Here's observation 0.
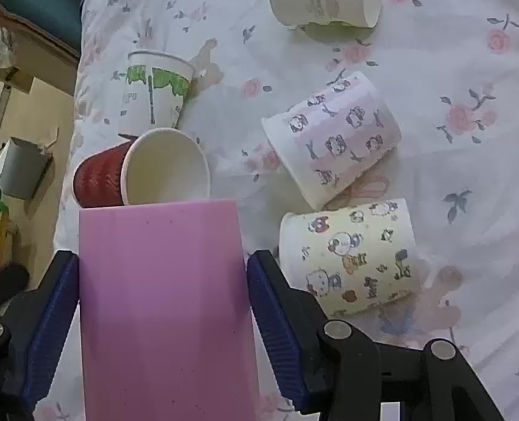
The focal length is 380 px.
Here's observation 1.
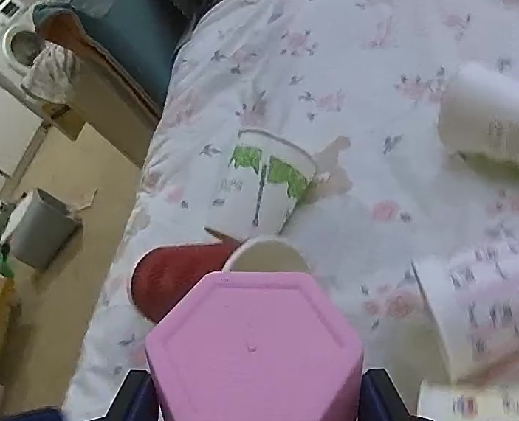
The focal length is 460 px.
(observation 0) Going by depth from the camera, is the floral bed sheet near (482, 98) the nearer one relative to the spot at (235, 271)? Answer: No.
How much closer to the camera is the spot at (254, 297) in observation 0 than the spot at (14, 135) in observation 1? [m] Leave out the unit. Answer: 2.322
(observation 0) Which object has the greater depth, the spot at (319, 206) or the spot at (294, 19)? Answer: spot at (294, 19)
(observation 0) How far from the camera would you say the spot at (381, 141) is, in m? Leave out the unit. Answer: 0.213
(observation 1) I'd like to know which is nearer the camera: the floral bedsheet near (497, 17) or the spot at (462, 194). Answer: spot at (462, 194)
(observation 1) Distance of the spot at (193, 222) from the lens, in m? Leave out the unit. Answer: 0.416
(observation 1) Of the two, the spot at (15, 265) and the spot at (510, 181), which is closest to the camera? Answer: spot at (510, 181)
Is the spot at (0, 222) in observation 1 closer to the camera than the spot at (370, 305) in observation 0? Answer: No.
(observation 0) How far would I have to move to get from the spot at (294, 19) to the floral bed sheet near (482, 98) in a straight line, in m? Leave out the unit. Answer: 0.167
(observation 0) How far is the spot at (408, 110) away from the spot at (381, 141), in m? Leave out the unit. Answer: 0.052
